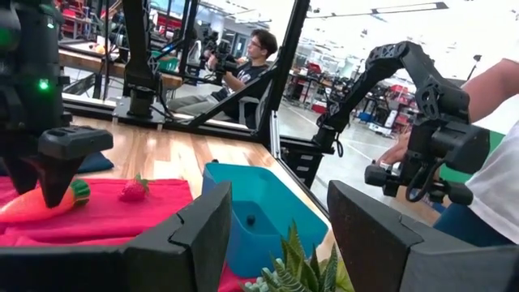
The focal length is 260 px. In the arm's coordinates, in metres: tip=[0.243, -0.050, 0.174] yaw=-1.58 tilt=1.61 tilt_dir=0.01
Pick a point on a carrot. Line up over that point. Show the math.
Carrot: at (26, 209)
Going straight down, the gripper lands: below the picture
Gap right in the picture ~ -0.239 m
Gap up in the picture ~ 0.161 m
Picture right, in the arm's axes = (cos(yaw), sin(yaw)) = (cos(-1.58), sin(-1.58)) = (-0.009, -1.000)
Picture up, in the arm's axes = (-sin(yaw), cos(yaw)) = (1.000, -0.009)
Move = gap right * picture right + gap up * picture up = -0.239 * (-0.009, -1.000) + 0.161 * (1.000, -0.009) = (0.163, 0.238) m
Goal = tip + move = (0.243, -0.050) + (0.163, 0.238) = (0.406, 0.188) m
Length of the move = sqrt(0.163**2 + 0.238**2) = 0.288 m
Lined up to begin with (within 0.02 m)? 0.288 >= 0.02, so no
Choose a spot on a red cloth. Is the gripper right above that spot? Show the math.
Red cloth: at (107, 222)
Going straight down, the gripper lands: below the picture
Gap right in the picture ~ -0.161 m
Gap up in the picture ~ 0.186 m
Picture right, in the arm's axes = (cos(yaw), sin(yaw)) = (cos(-1.58), sin(-1.58)) = (-0.009, -1.000)
Picture up, in the arm's axes = (-sin(yaw), cos(yaw)) = (1.000, -0.009)
Move = gap right * picture right + gap up * picture up = -0.161 * (-0.009, -1.000) + 0.186 * (1.000, -0.009) = (0.187, 0.159) m
Goal = tip + move = (0.243, -0.050) + (0.187, 0.159) = (0.430, 0.109) m
Length of the move = sqrt(0.187**2 + 0.159**2) = 0.245 m
Lined up (within 0.02 m)? 0.245 >= 0.02, so no
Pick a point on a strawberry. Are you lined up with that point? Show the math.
Strawberry: at (135, 190)
Going straight down, the gripper lands: below the picture
Gap right in the picture ~ -0.159 m
Gap up in the picture ~ 0.257 m
Picture right, in the arm's axes = (cos(yaw), sin(yaw)) = (cos(-1.58), sin(-1.58)) = (-0.009, -1.000)
Picture up, in the arm's axes = (-sin(yaw), cos(yaw)) = (1.000, -0.009)
Move = gap right * picture right + gap up * picture up = -0.159 * (-0.009, -1.000) + 0.257 * (1.000, -0.009) = (0.258, 0.157) m
Goal = tip + move = (0.243, -0.050) + (0.258, 0.157) = (0.501, 0.107) m
Length of the move = sqrt(0.258**2 + 0.157**2) = 0.302 m
Lined up (within 0.02 m)? 0.302 >= 0.02, so no
